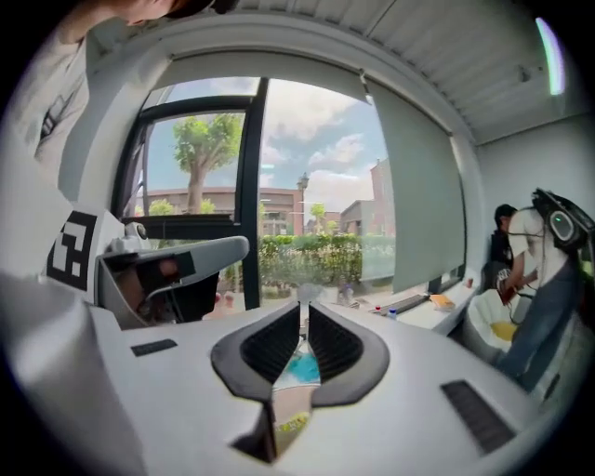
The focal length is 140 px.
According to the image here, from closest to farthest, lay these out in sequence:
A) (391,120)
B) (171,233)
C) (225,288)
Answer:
(171,233) < (225,288) < (391,120)

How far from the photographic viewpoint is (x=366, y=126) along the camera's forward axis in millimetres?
804

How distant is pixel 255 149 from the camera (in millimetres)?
637

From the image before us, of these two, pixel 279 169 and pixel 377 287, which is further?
pixel 377 287

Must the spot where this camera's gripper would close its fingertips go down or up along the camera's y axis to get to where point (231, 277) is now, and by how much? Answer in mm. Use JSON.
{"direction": "down", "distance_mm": 187}

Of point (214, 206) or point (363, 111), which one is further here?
point (363, 111)

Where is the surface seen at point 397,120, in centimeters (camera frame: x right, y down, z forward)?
(83.8, -100.8, 88.2)

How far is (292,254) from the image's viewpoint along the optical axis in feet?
2.37

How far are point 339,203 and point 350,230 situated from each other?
16.7cm

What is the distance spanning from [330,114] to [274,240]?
2.880 feet

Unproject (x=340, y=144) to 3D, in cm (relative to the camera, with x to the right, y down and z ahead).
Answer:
(23.8, -55.6, 76.1)

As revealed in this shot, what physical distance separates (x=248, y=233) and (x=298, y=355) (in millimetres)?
654

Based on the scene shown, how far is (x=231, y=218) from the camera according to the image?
2.081ft

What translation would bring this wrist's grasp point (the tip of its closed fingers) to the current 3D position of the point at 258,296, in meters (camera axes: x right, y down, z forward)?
(-0.201, 0.243, 0.525)

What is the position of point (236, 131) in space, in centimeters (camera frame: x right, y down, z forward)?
(-39.0, -61.7, 68.1)

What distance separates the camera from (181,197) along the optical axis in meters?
0.62

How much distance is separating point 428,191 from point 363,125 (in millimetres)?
770

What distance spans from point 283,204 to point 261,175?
184mm

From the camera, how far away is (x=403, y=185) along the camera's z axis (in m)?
0.84

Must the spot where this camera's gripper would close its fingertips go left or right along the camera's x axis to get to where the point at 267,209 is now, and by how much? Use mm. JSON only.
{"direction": "left", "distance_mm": 165}

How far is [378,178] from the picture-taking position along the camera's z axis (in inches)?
32.04

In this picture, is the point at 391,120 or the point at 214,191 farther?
the point at 391,120

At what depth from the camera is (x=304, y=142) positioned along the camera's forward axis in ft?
2.34

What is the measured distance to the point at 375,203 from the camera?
808 mm

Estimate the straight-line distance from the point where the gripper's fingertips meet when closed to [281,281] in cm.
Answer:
65.0

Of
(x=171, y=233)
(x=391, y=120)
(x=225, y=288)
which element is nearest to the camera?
(x=171, y=233)

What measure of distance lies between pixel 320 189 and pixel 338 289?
589 millimetres
